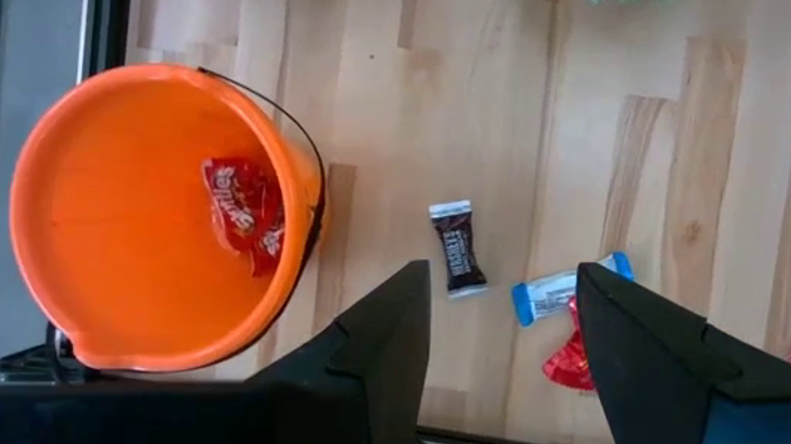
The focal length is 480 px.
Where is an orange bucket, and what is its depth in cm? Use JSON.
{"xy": [154, 298], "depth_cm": 30.6}
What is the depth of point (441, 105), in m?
0.377
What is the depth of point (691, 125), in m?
0.361
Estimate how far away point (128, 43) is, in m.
0.396
